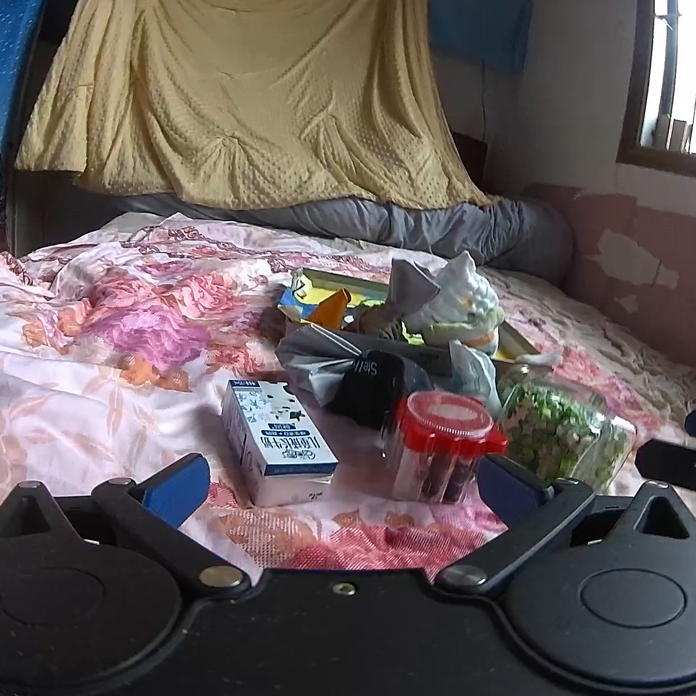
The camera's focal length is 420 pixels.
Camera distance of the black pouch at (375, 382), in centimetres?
37.0 centimetres.
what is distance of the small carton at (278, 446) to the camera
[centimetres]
26.9 centimetres.
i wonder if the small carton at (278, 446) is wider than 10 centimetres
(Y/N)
N.
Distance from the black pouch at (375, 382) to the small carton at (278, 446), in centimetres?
12.9 centimetres.
